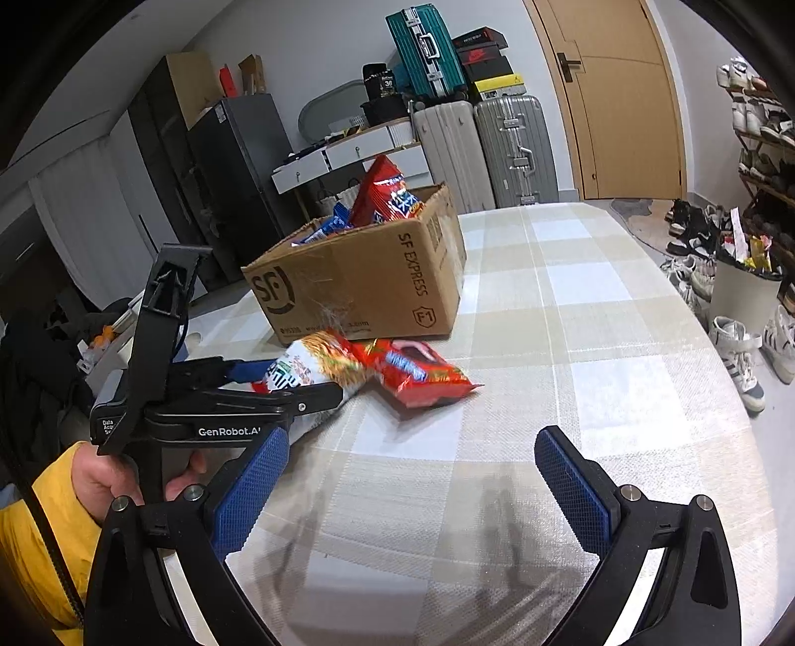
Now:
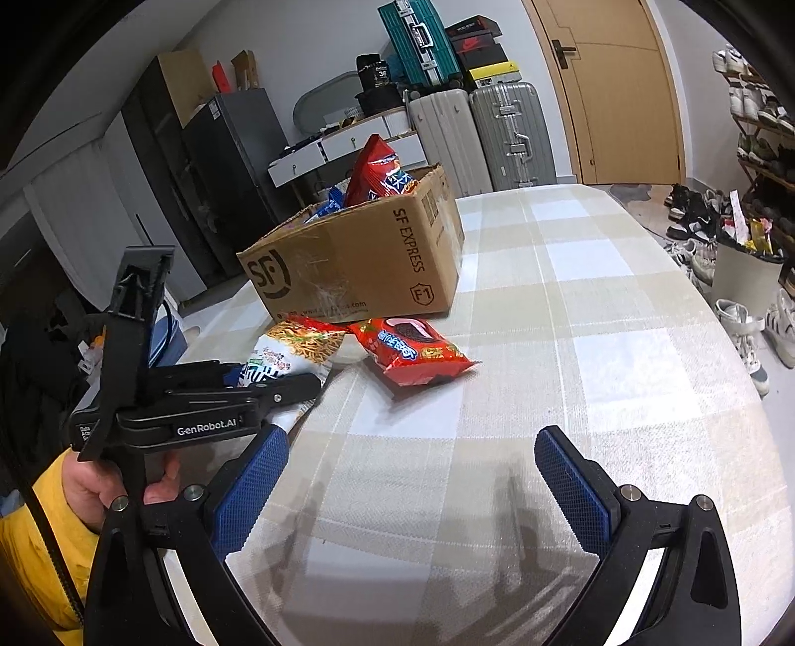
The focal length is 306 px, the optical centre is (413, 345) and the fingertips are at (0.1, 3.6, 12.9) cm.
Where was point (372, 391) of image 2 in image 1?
[376, 411]
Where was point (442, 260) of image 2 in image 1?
[445, 284]
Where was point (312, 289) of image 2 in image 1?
[315, 307]
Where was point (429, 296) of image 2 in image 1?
[431, 319]
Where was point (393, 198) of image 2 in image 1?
[399, 222]
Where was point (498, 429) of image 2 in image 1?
[495, 449]
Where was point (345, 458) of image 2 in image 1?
[348, 475]
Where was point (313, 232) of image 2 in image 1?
[319, 252]
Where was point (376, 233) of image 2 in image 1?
[381, 256]
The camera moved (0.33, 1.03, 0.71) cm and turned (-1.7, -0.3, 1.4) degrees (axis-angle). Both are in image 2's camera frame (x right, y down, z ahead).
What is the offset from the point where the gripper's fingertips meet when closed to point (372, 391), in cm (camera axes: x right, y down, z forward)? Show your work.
Match in image 1: (376, 411)
Lens distortion: too large to triangulate
Depth ≈ 23.9 cm
Right of the camera = (x - centre x) · depth / focal length = (372 - 413) · 23.9 / 306 = -3.2 cm
Down from the camera = (y - centre y) · depth / focal length = (391 - 345) · 23.9 / 306 = 3.6 cm
Offset = (right, down, depth) - fingertips = (-3.2, 3.6, 23.9) - (0.1, 3.6, 12.9) = (-3.3, 0.0, 11.0) cm
Is that point where the fingertips would close? no
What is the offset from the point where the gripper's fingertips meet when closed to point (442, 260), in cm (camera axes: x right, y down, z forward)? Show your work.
Match in image 1: (445, 284)
Lens distortion: small
Corrected for the turn = (445, 284) rotated by (1.7, 0.3, -1.4) degrees = (445, 274)
Parallax in y = 274 - 260 = 14 px
Pixels from centre = 274 - 345 = -71 px
Depth = (focal length · move down - pixels from centre · move ahead) / parallax = (306 · 1.03 - (-71) · 0.71) / 14 = (315.18 - (-50.41)) / 14 = 365.59 / 14 = 26.1 cm
Right of the camera ≈ 2.6 cm
Down from the camera ≈ -7.5 cm
Offset = (right, down, depth) - fingertips = (2.6, -7.5, 26.1) - (0.1, 3.6, 12.9) = (2.5, -11.1, 13.2) cm
Is that point where the fingertips would close? no
